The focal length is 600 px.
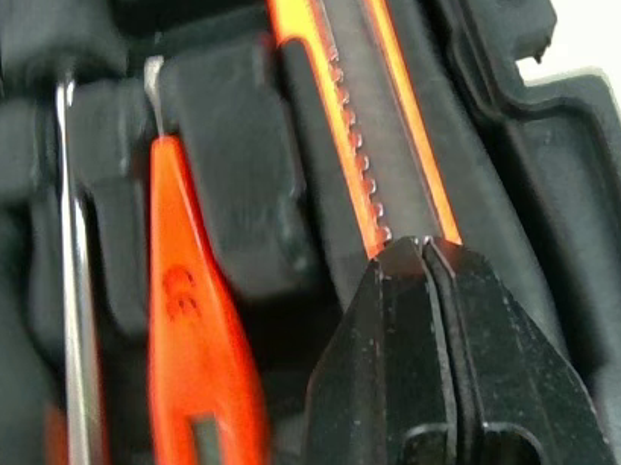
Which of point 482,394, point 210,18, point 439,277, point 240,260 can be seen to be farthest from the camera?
point 210,18

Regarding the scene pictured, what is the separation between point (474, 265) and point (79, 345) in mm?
72

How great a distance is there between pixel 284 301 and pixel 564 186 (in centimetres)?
5.2

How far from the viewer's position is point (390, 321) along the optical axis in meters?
0.071

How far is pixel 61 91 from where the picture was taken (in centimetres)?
12.9

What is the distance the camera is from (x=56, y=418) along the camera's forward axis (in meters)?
0.113

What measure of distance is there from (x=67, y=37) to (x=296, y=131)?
0.056m

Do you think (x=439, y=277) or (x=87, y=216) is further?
(x=87, y=216)

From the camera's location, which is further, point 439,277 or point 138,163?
point 138,163

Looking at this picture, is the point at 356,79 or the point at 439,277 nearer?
the point at 439,277

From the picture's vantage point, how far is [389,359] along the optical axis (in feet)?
0.214

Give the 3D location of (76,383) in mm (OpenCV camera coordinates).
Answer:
(-41, 27, 111)

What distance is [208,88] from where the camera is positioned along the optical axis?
11.7 cm

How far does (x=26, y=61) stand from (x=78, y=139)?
0.075 feet

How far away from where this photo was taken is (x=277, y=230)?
0.347 feet

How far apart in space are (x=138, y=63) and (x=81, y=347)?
0.205ft

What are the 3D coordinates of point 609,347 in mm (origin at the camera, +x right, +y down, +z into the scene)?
(47, 18, 90)

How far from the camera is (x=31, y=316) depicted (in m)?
0.121

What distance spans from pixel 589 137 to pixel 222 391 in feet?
0.245

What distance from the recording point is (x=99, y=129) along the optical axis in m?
0.123

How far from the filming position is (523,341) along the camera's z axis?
6.8 centimetres

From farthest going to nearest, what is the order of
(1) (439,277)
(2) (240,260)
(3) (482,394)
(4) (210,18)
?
(4) (210,18) → (2) (240,260) → (1) (439,277) → (3) (482,394)

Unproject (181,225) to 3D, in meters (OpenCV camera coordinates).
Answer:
(-0.023, -0.001, 0.110)
